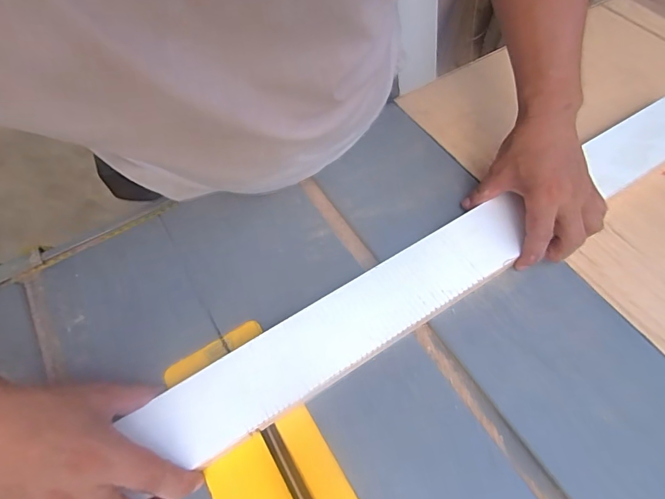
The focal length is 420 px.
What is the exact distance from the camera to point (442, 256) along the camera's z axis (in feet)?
1.34

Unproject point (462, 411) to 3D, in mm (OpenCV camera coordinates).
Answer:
(109, 134, 348)

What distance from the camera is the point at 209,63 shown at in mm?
243

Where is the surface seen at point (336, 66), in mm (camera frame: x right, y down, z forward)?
(3, -124, 281)

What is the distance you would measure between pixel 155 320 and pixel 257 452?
157 millimetres

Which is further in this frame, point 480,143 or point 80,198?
point 80,198

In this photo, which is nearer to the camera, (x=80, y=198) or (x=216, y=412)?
(x=216, y=412)

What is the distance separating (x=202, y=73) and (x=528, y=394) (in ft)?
1.16

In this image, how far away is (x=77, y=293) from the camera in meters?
0.42

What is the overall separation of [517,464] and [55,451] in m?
0.34

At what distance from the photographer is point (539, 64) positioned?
37.9 centimetres

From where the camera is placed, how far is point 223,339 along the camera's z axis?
0.39 metres

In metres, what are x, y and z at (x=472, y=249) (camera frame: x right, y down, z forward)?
(0.139, 0.000, 0.412)

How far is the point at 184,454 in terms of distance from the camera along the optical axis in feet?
1.06

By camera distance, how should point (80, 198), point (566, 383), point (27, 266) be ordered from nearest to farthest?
point (566, 383), point (27, 266), point (80, 198)

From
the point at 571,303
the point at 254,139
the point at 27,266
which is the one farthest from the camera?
the point at 27,266

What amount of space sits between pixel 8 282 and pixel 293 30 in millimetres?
407

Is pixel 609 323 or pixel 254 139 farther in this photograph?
pixel 609 323

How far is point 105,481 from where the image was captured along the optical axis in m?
0.28

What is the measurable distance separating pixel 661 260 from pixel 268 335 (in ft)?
1.28

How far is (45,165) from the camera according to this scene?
58.12 inches

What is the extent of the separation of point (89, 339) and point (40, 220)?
1141mm

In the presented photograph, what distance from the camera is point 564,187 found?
14.98 inches
